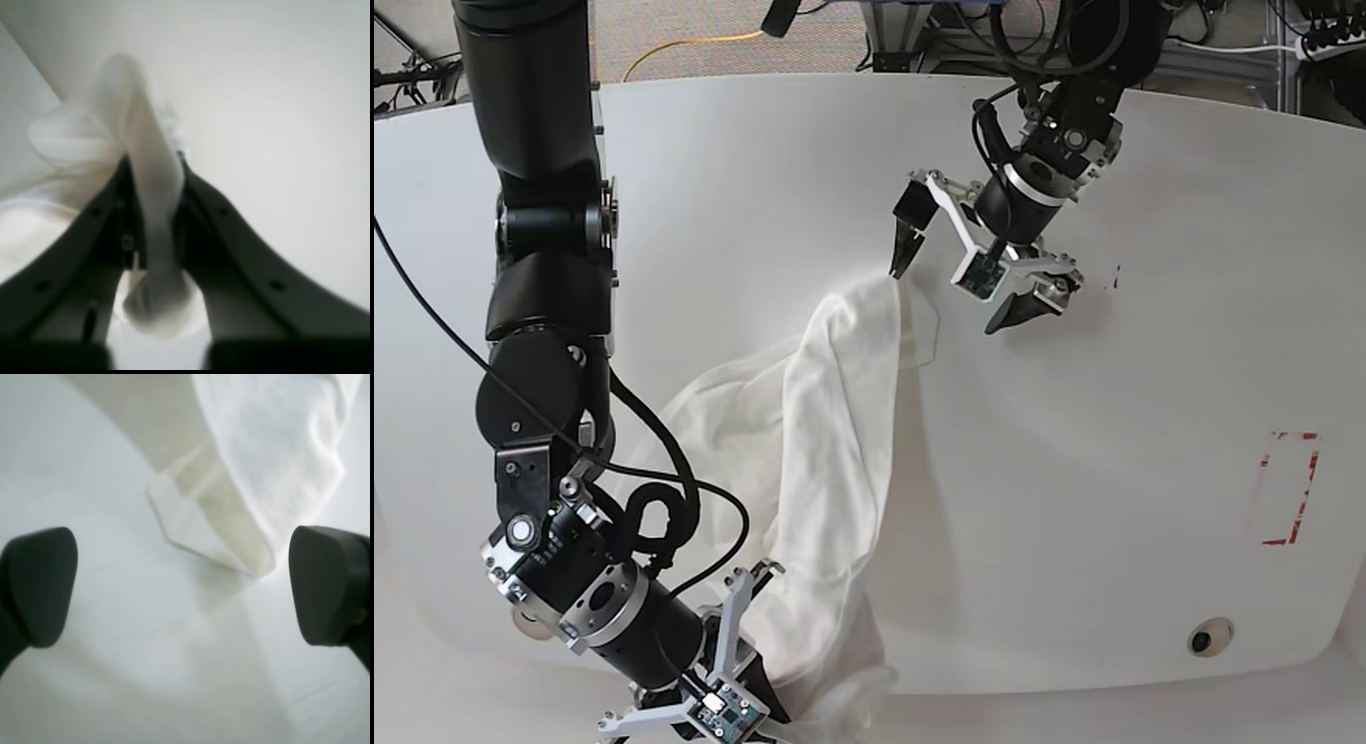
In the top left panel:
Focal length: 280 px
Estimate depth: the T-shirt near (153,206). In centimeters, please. 9.8 cm from the camera.
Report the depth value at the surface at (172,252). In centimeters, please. That's 9.9 cm.
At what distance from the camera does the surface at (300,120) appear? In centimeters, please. The surface at (300,120) sits about 45.4 cm away.
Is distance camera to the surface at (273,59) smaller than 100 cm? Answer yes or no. yes
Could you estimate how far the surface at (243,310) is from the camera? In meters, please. Estimated at 0.064 m.
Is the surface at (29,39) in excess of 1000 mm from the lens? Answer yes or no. no
